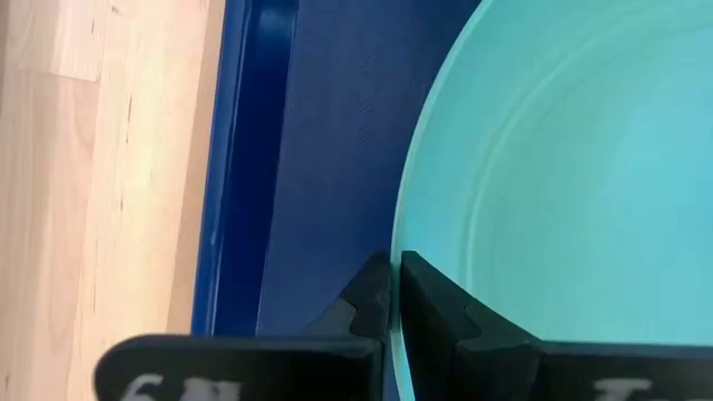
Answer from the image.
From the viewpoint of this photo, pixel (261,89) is 14.7 cm away.
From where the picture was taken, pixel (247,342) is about 3.6 cm away.
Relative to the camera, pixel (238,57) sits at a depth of 14.1 cm.
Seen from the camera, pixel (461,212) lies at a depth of 13.1 cm.
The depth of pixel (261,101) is 14.8 cm.
